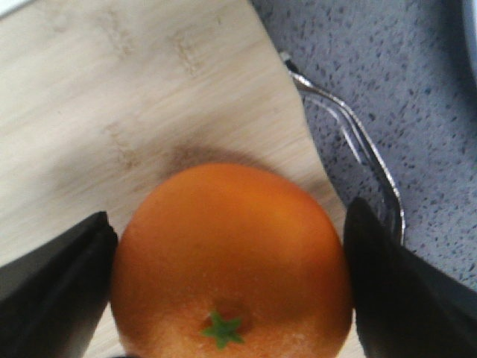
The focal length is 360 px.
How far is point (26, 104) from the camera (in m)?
0.138
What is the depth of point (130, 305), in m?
0.098
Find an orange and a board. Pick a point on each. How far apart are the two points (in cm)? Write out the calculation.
Orange: pixel (229, 268), depth ≈ 9.3 cm
Board: pixel (124, 93), depth ≈ 14.0 cm
Gap across the image ≈ 6.7 cm
Depth gap = 14.0 - 9.3 = 4.7 cm
Distance = √(gap across the image² + depth gap²) = √(6.7² + 4.7²) = 8.2 cm
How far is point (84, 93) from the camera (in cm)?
13.9
